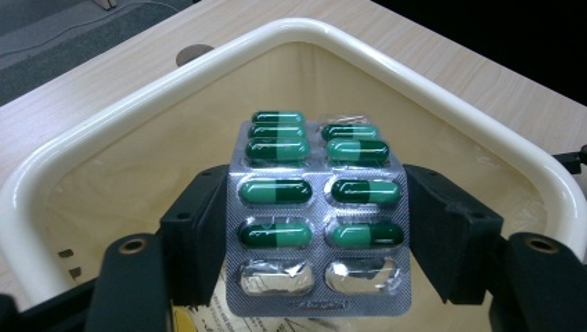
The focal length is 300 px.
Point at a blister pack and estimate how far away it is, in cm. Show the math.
Pixel: (319, 212)
Edge pixels: (227, 213), (407, 213)
Size in the image = 407 − 227 = 180 px
Real size ≈ 5.4 cm
Depth = focal length × real size / size in the image = 300 × 5.4 / 180 = 9.0 cm
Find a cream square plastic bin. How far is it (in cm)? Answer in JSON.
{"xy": [90, 192], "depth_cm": 11.7}
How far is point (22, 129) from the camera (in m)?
0.283
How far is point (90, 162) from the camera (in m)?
0.111
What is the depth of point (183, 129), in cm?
14.1
